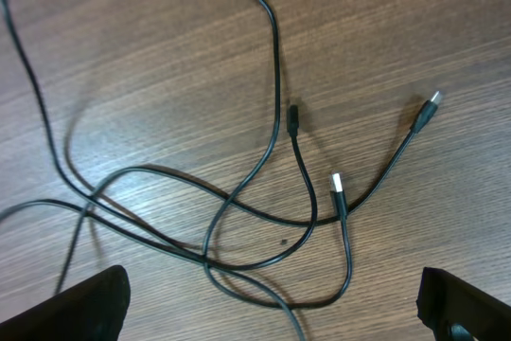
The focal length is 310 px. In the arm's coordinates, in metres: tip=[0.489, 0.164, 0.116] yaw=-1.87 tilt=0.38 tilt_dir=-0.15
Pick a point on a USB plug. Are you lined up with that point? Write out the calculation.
USB plug: at (432, 102)
Going straight down, the gripper lands at: (290, 209)
Gap right in the picture ≈ 0.091 m
Gap up in the picture ≈ 0.072 m
Picture right, in the arm's axes = (cos(yaw), sin(yaw)) = (cos(-1.87), sin(-1.87)) = (-0.295, -0.956)
Picture up, in the arm's axes = (-sin(yaw), cos(yaw)) = (0.956, -0.295)
Move = gap right × picture right + gap up × picture up = 0.091 × (-0.295, -0.956) + 0.072 × (0.956, -0.295) = (0.042, -0.108) m
New position = tip + move = (0.489, 0.164) + (0.042, -0.108) = (0.531, 0.056) m
Length of the move = √(0.042² + (-0.108)²) = 0.116 m
Lined up (within 0.02 m)? 0.116 ≥ 0.02, so no
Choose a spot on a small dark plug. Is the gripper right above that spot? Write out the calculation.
Small dark plug: at (293, 120)
Going straight down, the gripper lands at: (290, 209)
Gap right in the picture ≈ 0.003 m
Gap up in the picture ≈ 0.062 m
Picture right, in the arm's axes = (cos(yaw), sin(yaw)) = (cos(-1.87), sin(-1.87)) = (-0.295, -0.956)
Picture up, in the arm's axes = (-sin(yaw), cos(yaw)) = (0.956, -0.295)
Move = gap right × picture right + gap up × picture up = 0.003 × (-0.295, -0.956) + 0.062 × (0.956, -0.295) = (0.058, -0.021) m
New position = tip + move = (0.489, 0.164) + (0.058, -0.021) = (0.547, 0.143) m
Length of the move = √(0.058² + (-0.021)²) = 0.062 m
Lined up (within 0.02 m)? 0.062 ≥ 0.02, so no
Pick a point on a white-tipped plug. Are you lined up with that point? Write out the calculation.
White-tipped plug: at (338, 183)
Going straight down, the gripper lands at: (290, 209)
Gap right in the picture ≈ 0.032 m
Gap up in the picture ≈ 0.020 m
Picture right, in the arm's axes = (cos(yaw), sin(yaw)) = (cos(-1.87), sin(-1.87)) = (-0.295, -0.956)
Picture up, in the arm's axes = (-sin(yaw), cos(yaw)) = (0.956, -0.295)
Move = gap right × picture right + gap up × picture up = 0.032 × (-0.295, -0.956) + 0.020 × (0.956, -0.295) = (0.010, -0.036) m
New position = tip + move = (0.489, 0.164) + (0.010, -0.036) = (0.499, 0.128) m
Length of the move = √(0.010² + (-0.036)²) = 0.037 m
Lined up (within 0.02 m)? 0.037 ≥ 0.02, so no
